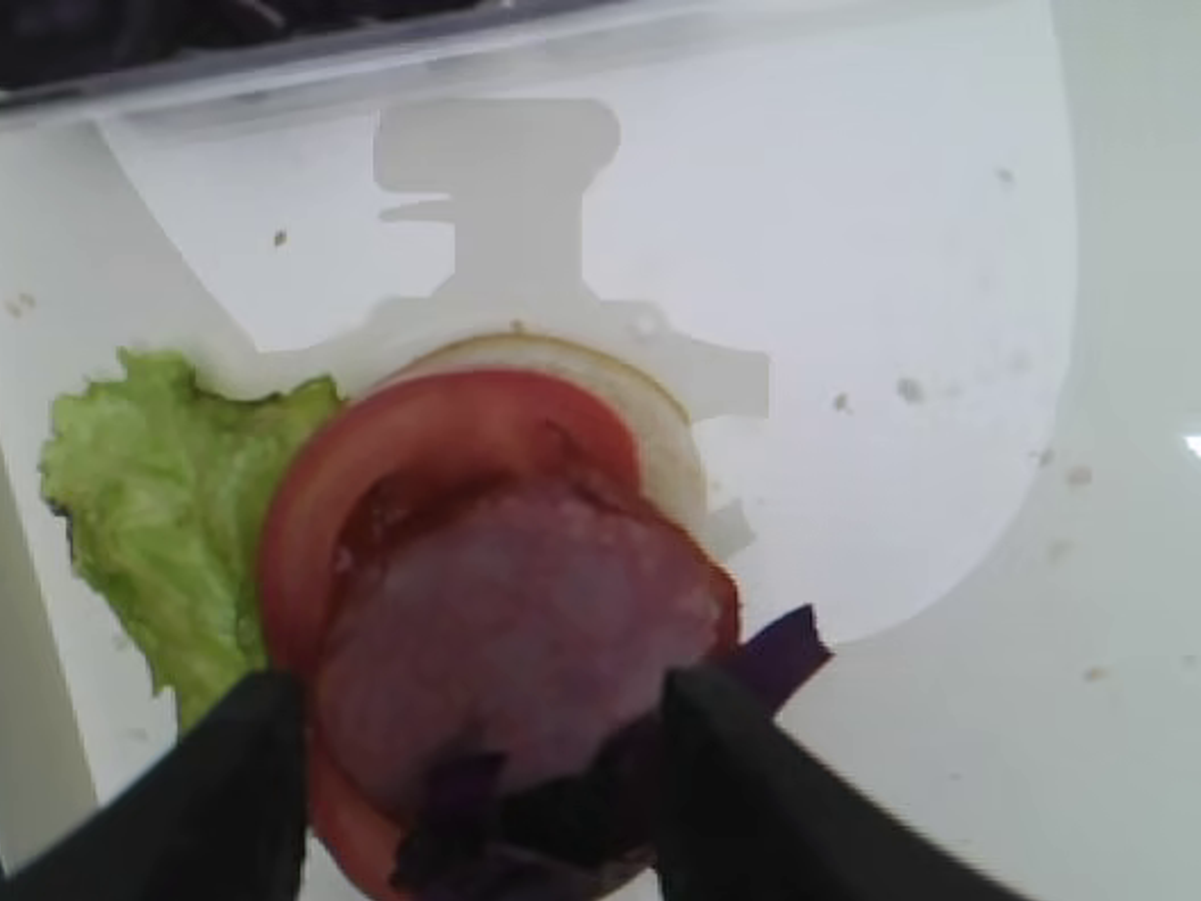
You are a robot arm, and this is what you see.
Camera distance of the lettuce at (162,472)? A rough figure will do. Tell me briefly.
Depth: 19 cm.
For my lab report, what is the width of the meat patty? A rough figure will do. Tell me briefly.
It measures about 6 cm.
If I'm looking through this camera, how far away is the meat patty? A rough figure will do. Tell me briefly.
Maybe 16 cm.
